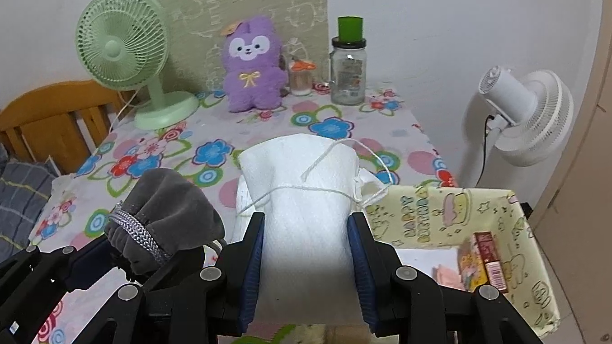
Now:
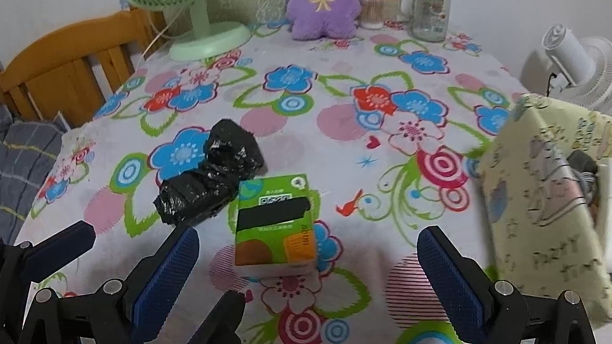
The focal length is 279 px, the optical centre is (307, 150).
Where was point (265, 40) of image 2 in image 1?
[208, 111]
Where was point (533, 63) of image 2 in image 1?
[477, 104]
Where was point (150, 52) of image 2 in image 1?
[122, 116]
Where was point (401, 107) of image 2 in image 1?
hidden
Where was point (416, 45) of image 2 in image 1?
[332, 110]
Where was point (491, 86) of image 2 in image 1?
[389, 148]
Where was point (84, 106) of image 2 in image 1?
[71, 153]
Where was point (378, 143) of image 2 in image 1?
hidden
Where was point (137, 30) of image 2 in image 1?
[111, 95]
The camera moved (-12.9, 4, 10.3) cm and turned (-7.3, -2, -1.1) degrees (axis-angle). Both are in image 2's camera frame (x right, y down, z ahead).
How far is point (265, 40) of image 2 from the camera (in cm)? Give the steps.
In image 1: (208, 111)
Lens distortion: too large to triangulate
Depth: about 51.4 cm
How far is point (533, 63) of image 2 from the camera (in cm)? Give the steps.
In image 1: (477, 104)
Lens distortion: too large to triangulate
Depth: about 62.6 cm
